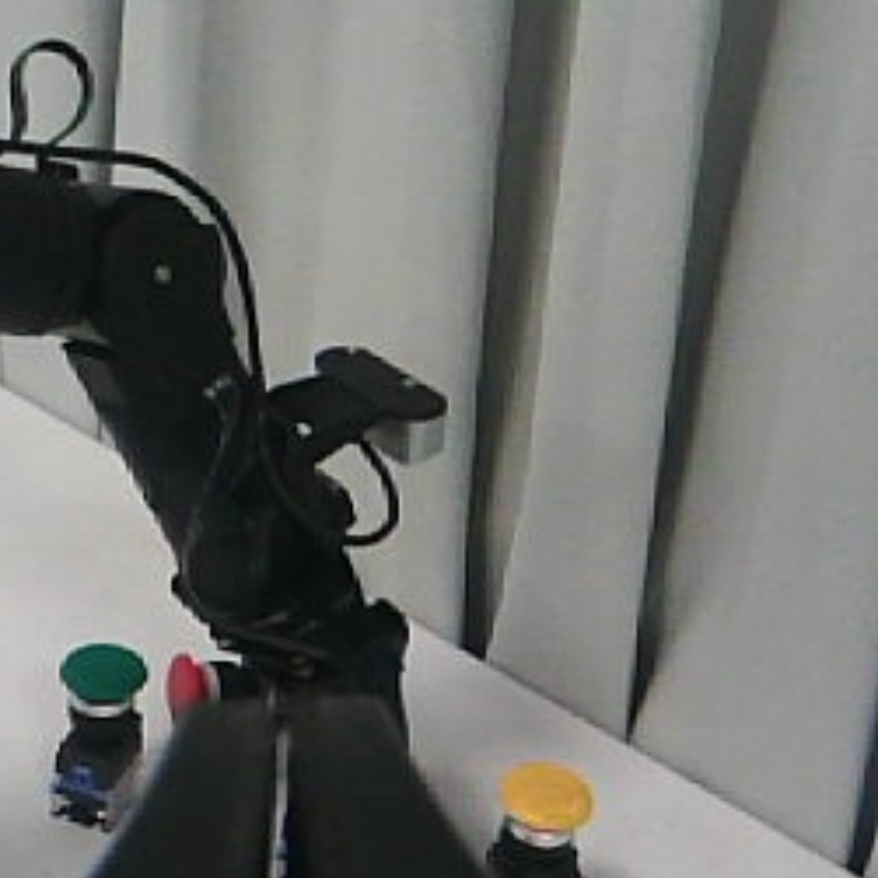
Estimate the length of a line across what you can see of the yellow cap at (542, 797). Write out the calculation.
True size ≈ 3.6 cm
Endpoints: (505, 797), (592, 797)
Size in pixels = 592 − 505 = 87 px
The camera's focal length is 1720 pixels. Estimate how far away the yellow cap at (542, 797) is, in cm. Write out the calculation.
Depth = focal length × true size ÷ size in pixels = 1720 × 3.6 ÷ 87 = 71.2 cm
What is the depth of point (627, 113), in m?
0.73
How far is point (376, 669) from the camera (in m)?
0.64
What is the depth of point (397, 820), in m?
0.09
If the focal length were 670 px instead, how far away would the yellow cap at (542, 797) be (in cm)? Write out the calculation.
Depth = focal length × true size ÷ size in pixels = 670 × 3.6 ÷ 87 = 27.7 cm
